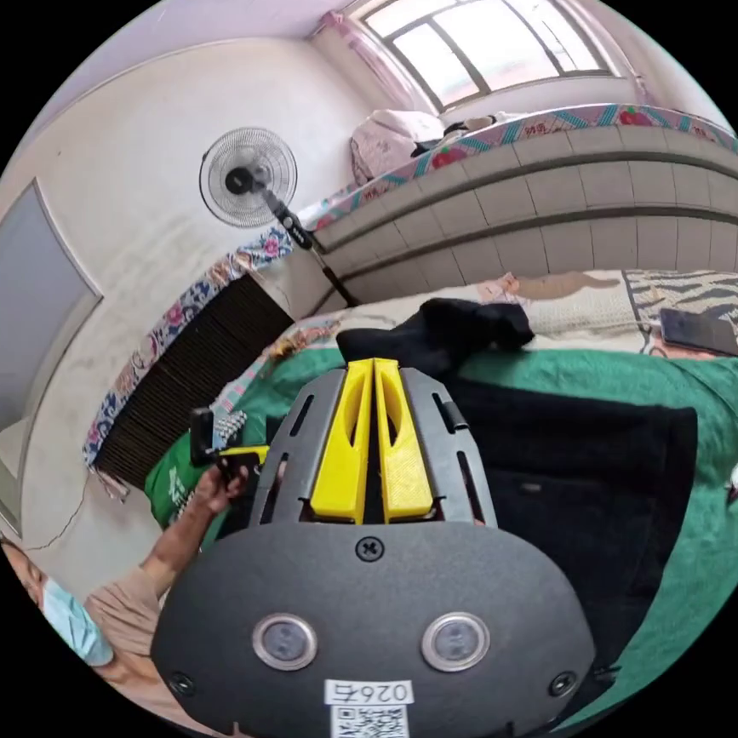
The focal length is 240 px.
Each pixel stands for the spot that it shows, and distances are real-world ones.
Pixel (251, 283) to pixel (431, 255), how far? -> Roughly 94.2 centimetres in a straight line.
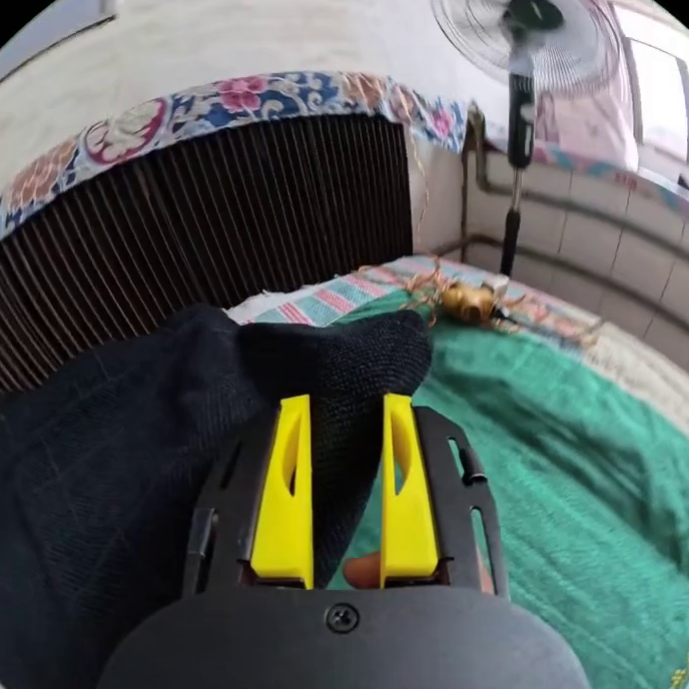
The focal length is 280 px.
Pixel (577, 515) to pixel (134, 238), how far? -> Roughly 77.2 centimetres in a straight line.
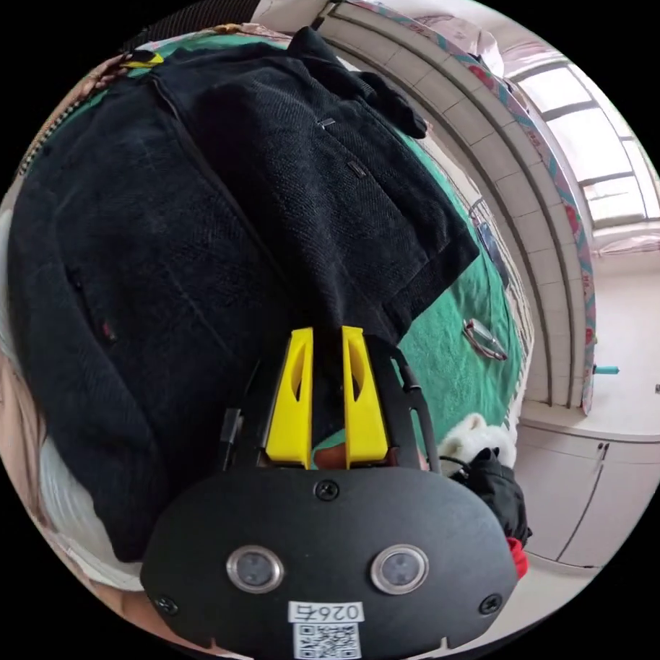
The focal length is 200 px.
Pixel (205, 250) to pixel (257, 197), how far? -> Roughly 6.2 centimetres in a straight line.
